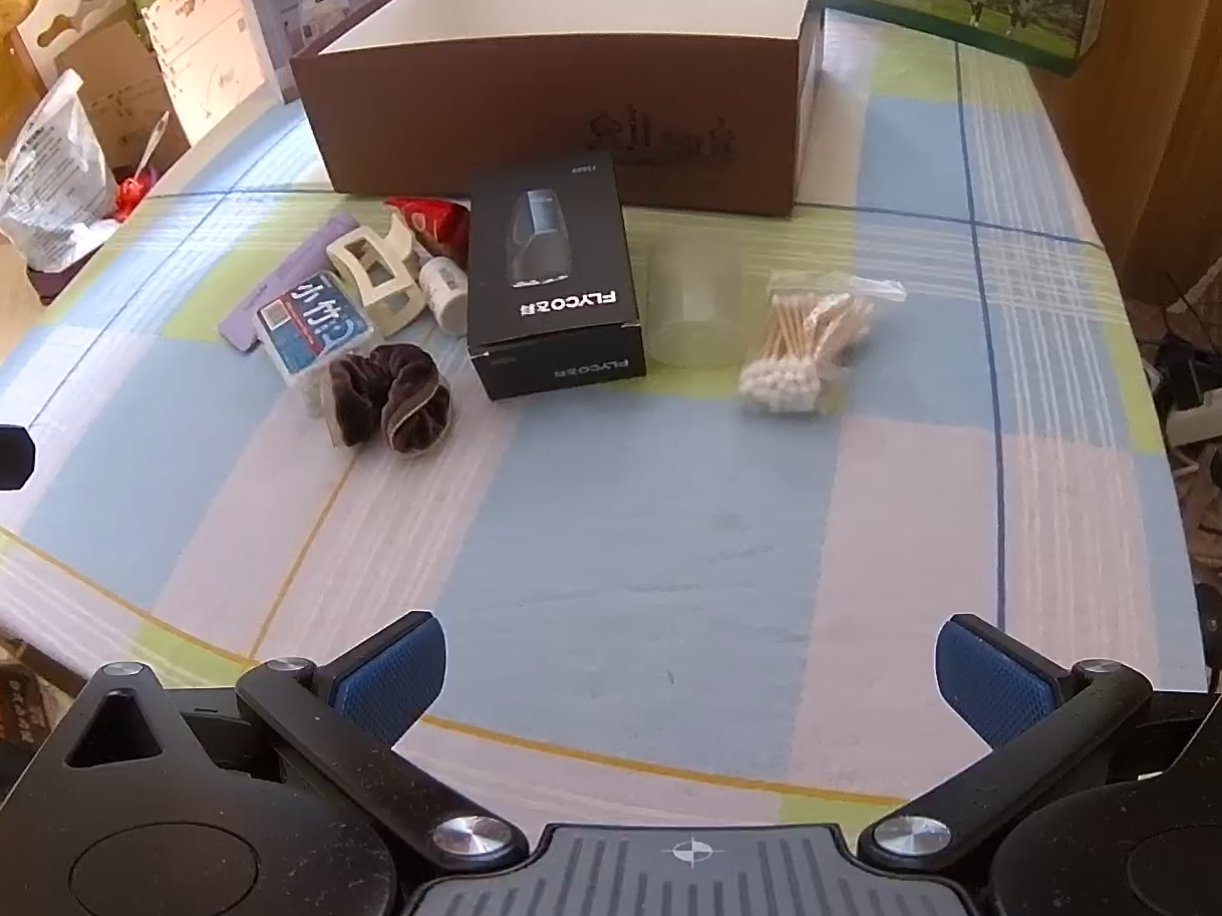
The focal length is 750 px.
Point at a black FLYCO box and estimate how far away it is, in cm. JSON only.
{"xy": [554, 283], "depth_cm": 34.4}
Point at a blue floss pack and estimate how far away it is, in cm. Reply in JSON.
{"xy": [308, 333], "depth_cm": 36.1}
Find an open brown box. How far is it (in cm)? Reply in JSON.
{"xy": [564, 127], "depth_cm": 42.9}
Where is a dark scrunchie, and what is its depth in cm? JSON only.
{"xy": [390, 398], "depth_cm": 32.5}
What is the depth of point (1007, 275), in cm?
41.3
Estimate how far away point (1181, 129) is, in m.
0.759
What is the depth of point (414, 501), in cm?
32.5
